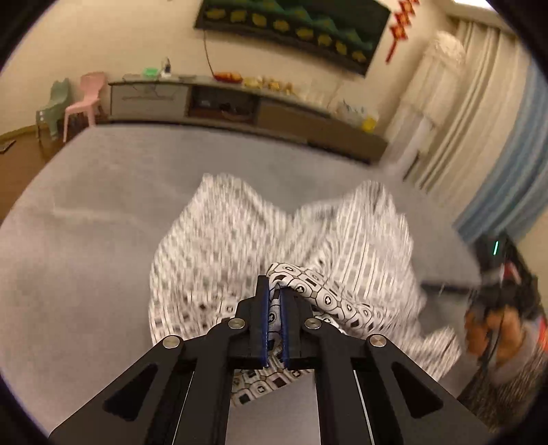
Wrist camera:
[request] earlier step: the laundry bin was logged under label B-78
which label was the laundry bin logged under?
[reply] B-78
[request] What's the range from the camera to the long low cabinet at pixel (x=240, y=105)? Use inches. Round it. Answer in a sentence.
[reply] The long low cabinet at pixel (x=240, y=105) sits about 56 in away.
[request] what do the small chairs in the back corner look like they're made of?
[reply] plastic
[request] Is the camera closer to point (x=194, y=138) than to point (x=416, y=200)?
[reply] Yes.
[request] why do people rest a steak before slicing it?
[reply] resting helps the meat hold on to its juices so less runs out when you cut it.
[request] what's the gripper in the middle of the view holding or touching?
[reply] a patterned white cloth
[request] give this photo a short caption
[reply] robot gripper working in a living room
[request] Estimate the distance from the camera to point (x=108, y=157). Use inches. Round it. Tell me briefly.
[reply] About 13 in.
